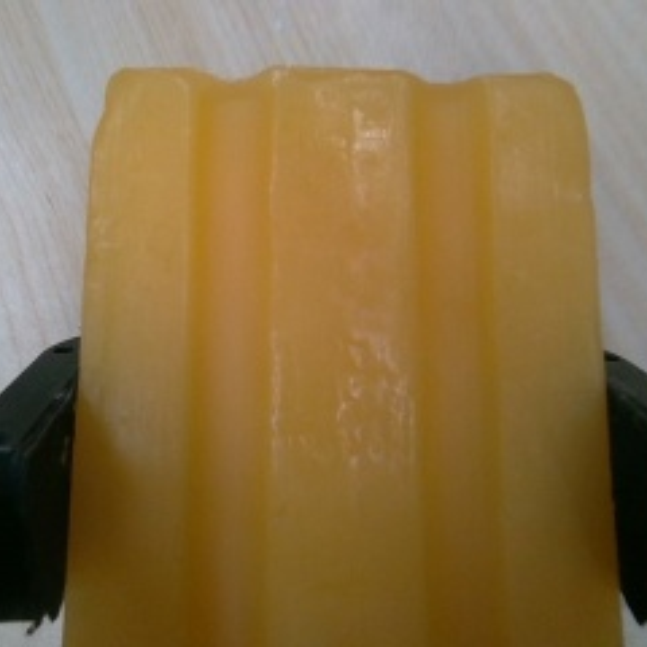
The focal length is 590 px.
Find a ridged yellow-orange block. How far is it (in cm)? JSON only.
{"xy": [341, 486], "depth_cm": 7.1}
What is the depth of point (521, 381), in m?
0.075
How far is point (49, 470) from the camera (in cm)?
6.9
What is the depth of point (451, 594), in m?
0.071
